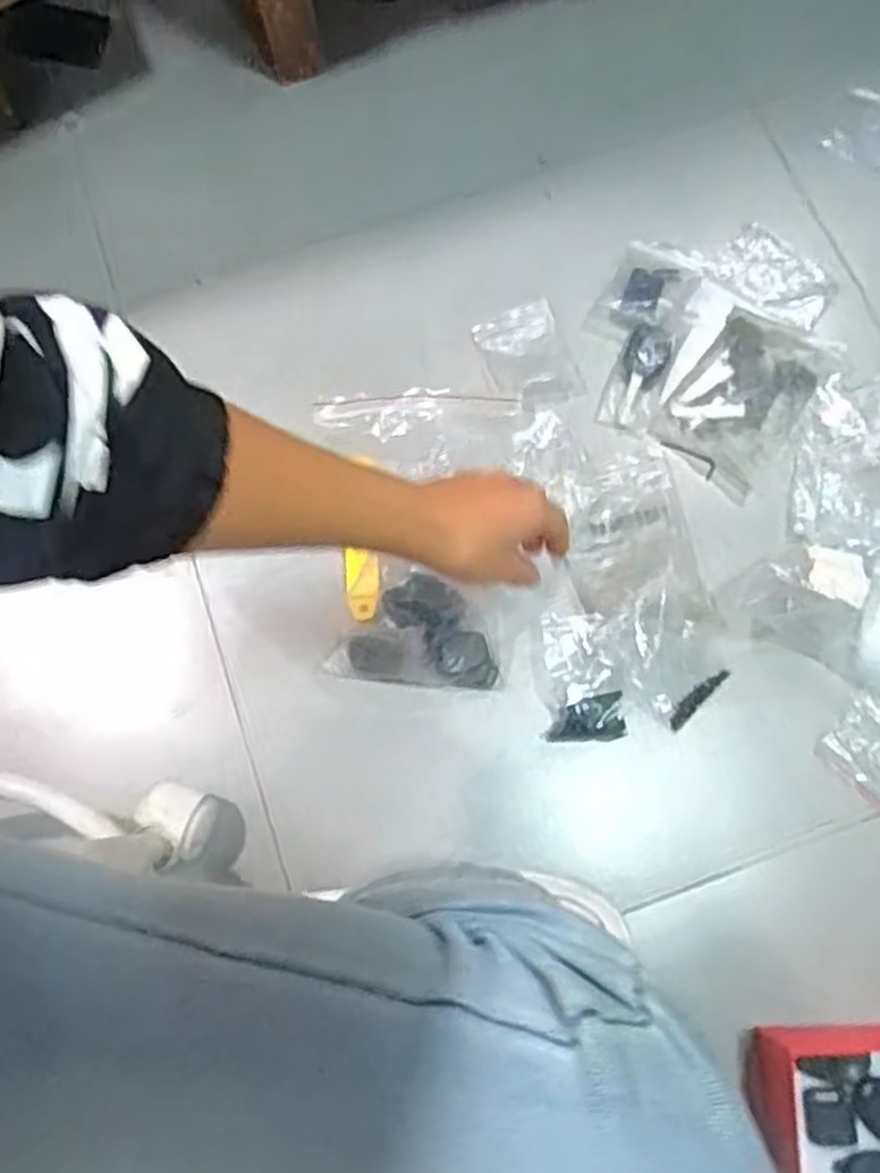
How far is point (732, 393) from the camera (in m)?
0.668
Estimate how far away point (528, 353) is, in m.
0.691
